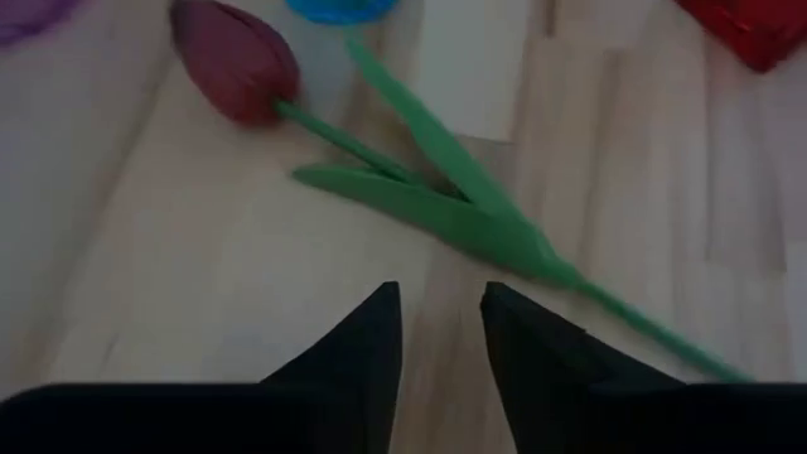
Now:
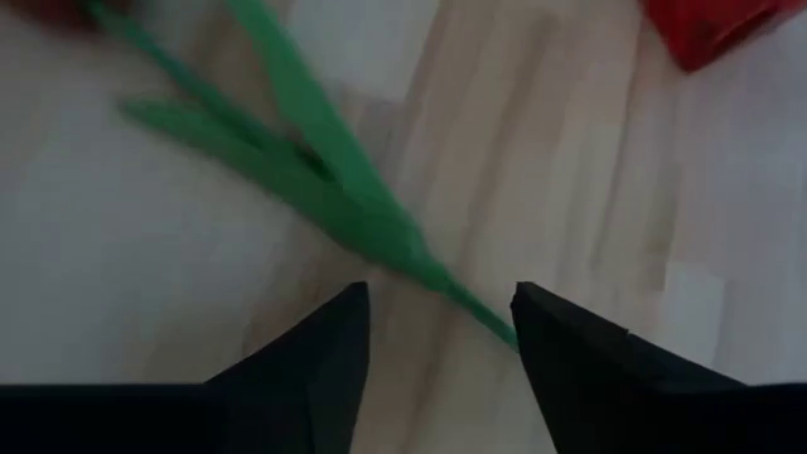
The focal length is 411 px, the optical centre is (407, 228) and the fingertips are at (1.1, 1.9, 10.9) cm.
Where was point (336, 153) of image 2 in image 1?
[464, 183]
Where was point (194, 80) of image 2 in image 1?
[349, 141]
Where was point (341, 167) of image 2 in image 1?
[470, 189]
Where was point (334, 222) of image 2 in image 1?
[470, 239]
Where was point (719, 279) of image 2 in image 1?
out of view
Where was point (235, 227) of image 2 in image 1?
[389, 255]
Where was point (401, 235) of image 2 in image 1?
[529, 240]
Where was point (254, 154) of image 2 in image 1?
[402, 188]
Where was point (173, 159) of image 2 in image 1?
[336, 209]
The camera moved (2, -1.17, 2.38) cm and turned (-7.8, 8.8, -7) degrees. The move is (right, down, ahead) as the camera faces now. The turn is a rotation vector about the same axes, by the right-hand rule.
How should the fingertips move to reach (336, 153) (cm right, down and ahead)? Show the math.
In image 1: (464, 183)
Lens distortion: small
Without the rotation = (464, 183) rotated by (7.8, -8.8, 7) degrees = (410, 130)
Shift in x = 410 - 336 = 74 px
Pixels from centre = 410 - 407 = 3 px
Depth = (focal length * move right - pixels from centre * move ahead) / shift = (411 * 2 - 3 * 2.38) / 74 = (822 - 7.14) / 74 = 814.86 / 74 = 11.0 cm
Right of the camera = (x - centre x) * depth / focal length = (336 - 407) * 11.0 / 411 = -1.9 cm
Down from the camera = (y - centre y) * depth / focal length = (153 - 228) * 11.0 / 411 = -2.0 cm
From the fingertips = (right, down, depth) - fingertips = (-1.9, -2.0, 11.0) - (1.1, 1.9, 10.9) = (-3.0, -3.9, 0.1) cm
Between the fingers? no
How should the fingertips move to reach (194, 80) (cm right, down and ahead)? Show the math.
In image 1: (349, 141)
Lens distortion: small
Without the rotation = (349, 141) rotated by (7.8, -8.8, 7) degrees = (295, 65)
Shift in x = 295 - 194 = 101 px
Pixels from centre = 295 - 407 = -112 px
Depth = (focal length * move right - pixels from centre * move ahead) / shift = (411 * 2 - (-112) * 2.38) / 101 = (822 - (-266.56)) / 101 = 1088.56 / 101 = 10.8 cm
Right of the camera = (x - centre x) * depth / focal length = (194 - 407) * 10.8 / 411 = -5.6 cm
Down from the camera = (y - centre y) * depth / focal length = (80 - 228) * 10.8 / 411 = -3.9 cm
From the fingertips = (right, down, depth) - fingertips = (-5.6, -3.9, 10.8) - (1.1, 1.9, 10.9) = (-6.7, -5.8, -0.1) cm
Between the fingers? no
